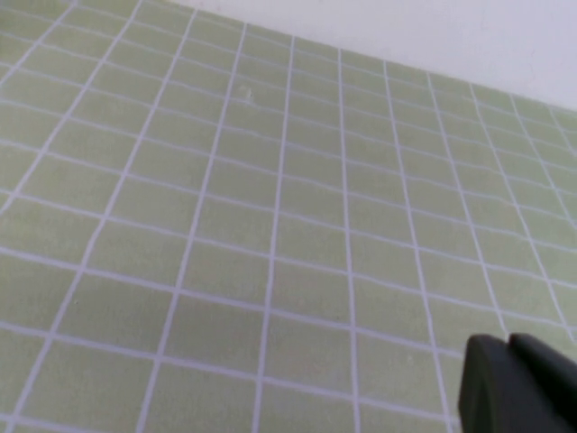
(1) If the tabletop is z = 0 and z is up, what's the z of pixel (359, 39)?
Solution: It's 15 millimeters up.
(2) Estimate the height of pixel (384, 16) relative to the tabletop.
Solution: It's 43 millimeters up.
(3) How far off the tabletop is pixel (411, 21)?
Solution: It's 47 millimeters up.
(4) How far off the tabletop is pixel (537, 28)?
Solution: Its height is 77 millimeters.
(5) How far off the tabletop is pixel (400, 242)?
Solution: It's 0 millimeters up.
